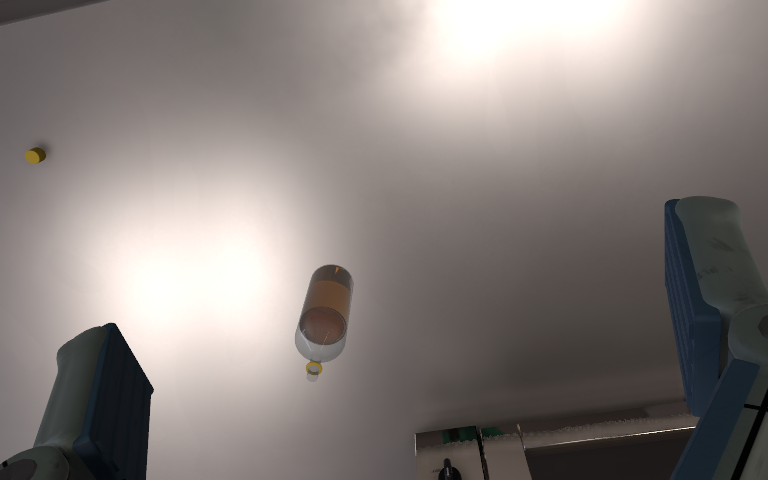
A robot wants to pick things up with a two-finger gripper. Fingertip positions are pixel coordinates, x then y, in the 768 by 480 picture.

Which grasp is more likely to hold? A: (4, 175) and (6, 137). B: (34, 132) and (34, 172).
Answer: B

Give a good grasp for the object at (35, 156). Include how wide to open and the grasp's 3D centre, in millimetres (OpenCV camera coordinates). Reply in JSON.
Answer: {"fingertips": [[27, 140], [48, 168]], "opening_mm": 39, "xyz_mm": [-433, -107, 662]}

